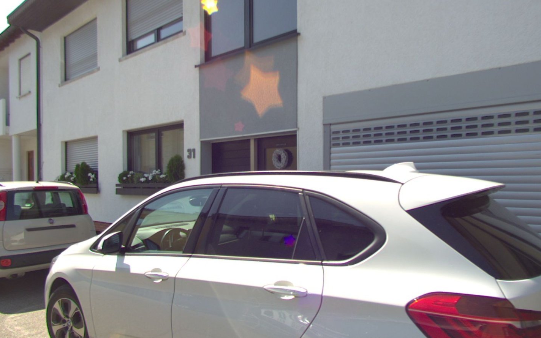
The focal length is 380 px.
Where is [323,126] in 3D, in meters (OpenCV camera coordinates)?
(0.69, -0.54, 5.00)

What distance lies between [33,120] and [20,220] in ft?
27.1

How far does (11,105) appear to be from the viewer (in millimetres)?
15616

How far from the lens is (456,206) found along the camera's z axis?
1.63 metres

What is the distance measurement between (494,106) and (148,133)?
6.53 metres

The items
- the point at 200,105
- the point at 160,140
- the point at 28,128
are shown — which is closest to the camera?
the point at 200,105

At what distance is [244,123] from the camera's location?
5871mm

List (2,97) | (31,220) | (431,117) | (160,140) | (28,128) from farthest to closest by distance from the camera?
(2,97)
(28,128)
(160,140)
(31,220)
(431,117)

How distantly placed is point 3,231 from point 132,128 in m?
3.58

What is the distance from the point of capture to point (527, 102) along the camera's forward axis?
3.63 meters

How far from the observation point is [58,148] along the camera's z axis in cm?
1046

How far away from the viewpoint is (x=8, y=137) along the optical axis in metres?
14.6

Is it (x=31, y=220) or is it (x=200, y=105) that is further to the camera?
(x=200, y=105)

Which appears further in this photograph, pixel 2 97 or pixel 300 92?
pixel 2 97

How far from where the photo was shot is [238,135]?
5.99 meters

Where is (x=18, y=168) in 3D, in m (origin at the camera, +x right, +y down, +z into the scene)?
(-9.04, -0.02, 13.35)

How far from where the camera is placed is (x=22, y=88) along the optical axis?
12.7 metres

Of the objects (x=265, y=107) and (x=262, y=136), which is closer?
(x=265, y=107)

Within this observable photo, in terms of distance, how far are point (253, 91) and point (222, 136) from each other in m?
0.91

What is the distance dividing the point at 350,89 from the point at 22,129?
12.1m

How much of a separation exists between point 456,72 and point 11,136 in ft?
47.7

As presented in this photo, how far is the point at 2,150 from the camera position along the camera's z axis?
50.1 ft

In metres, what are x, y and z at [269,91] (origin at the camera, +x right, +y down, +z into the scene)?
(-0.01, -1.10, 5.57)
